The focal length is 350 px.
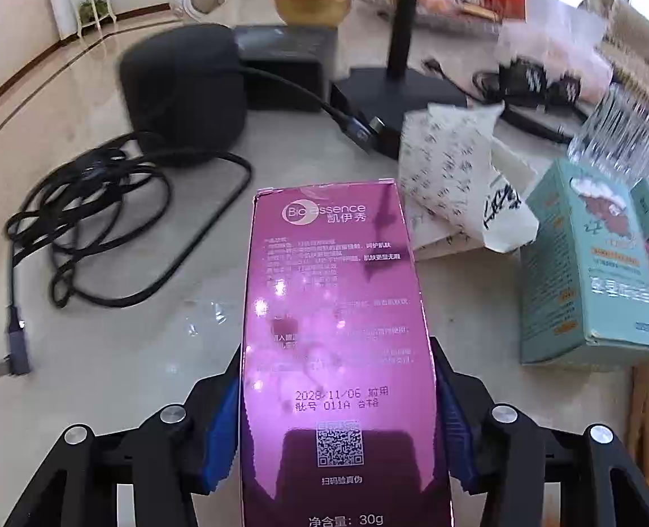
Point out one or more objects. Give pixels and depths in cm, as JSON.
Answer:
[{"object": "teal carton", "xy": [587, 266], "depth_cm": 9.9}, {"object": "crumpled printed paper", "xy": [457, 181], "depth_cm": 13.3}, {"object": "pink Bioessence carton", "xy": [338, 328], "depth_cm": 10.5}]

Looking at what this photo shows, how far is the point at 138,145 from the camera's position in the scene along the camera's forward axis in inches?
6.73

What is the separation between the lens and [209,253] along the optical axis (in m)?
0.16

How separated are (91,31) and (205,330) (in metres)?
3.71

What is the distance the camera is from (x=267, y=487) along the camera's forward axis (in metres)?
0.08

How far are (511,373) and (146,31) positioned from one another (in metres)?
2.88

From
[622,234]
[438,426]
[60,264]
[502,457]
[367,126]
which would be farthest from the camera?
[367,126]

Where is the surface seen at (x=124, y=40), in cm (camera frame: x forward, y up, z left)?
(182.3, 160.8, 146.6)

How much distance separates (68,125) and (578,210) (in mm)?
1701

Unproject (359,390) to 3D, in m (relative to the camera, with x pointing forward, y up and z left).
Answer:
(0.094, -0.036, -0.010)

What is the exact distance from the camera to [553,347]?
0.11 meters

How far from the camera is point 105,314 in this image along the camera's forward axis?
0.453ft

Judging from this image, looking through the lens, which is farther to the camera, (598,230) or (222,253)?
(222,253)

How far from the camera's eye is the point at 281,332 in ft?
0.34

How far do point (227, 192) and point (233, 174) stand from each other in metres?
0.02

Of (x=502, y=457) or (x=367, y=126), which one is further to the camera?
(x=367, y=126)

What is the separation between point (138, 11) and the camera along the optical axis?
7.324 ft

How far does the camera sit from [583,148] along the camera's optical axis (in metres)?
0.19
